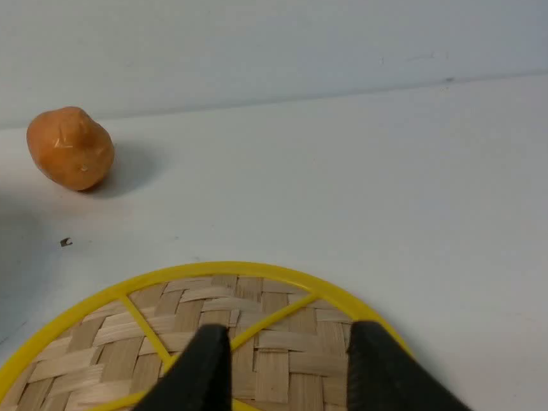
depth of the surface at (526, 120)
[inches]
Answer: 19.4 inches
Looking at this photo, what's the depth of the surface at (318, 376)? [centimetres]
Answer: 27.0 centimetres
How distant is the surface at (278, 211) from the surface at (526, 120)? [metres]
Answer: 0.233 metres
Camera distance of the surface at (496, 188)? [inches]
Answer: 16.5 inches
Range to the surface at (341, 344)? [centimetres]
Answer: 28.9 centimetres
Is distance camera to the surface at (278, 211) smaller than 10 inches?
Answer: nope
